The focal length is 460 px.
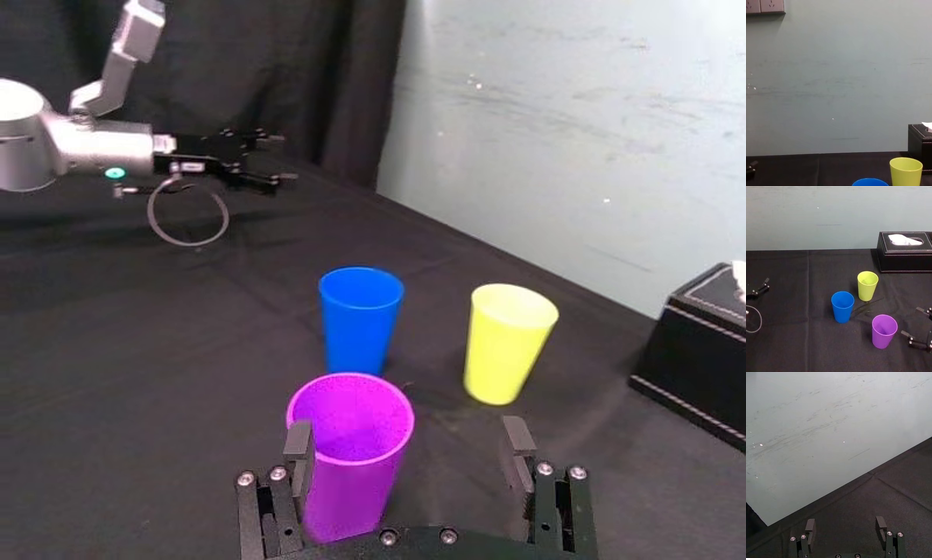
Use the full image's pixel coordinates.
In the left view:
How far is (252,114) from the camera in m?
0.92

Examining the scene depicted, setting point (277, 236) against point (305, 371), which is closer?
point (305, 371)

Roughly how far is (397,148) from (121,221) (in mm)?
693

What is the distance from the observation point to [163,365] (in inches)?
14.67

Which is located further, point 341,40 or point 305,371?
point 341,40

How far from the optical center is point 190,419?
32.6cm

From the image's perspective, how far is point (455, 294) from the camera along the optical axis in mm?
523

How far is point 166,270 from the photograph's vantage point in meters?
0.51

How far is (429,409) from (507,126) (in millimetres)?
697

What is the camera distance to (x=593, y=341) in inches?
18.40

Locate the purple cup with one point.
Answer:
[348,453]

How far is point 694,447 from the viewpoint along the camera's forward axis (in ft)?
1.15

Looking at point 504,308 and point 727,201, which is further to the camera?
point 727,201

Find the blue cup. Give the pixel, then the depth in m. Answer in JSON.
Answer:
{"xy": [359, 319], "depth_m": 0.329}

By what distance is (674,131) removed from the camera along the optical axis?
675 millimetres

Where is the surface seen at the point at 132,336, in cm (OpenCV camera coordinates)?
(-21.5, 4.3, 40.0)

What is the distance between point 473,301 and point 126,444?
261 millimetres

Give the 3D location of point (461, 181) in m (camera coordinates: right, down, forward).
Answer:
(0.184, -0.230, 0.998)

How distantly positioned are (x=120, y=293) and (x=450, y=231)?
442 millimetres
